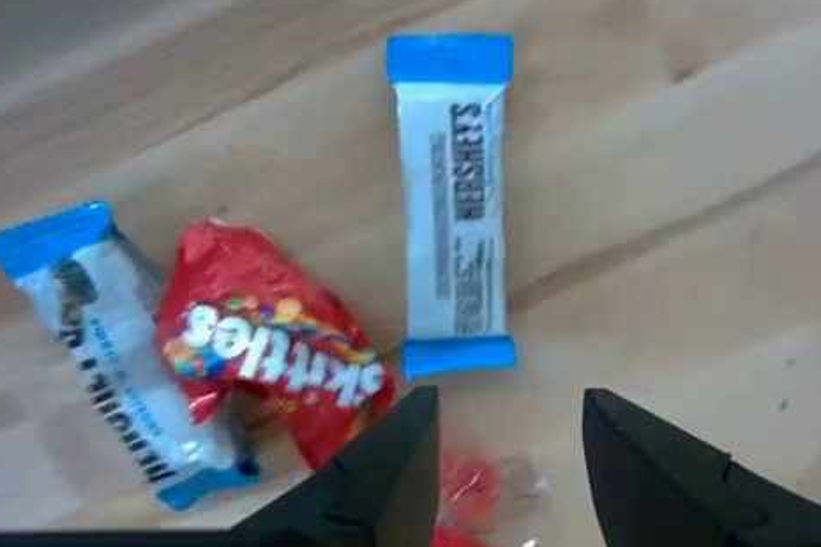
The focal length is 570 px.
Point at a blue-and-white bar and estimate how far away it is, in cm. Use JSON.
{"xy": [456, 205], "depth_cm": 15.4}
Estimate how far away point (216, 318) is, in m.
0.143
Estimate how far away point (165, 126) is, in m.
0.158
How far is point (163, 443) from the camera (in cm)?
15.4
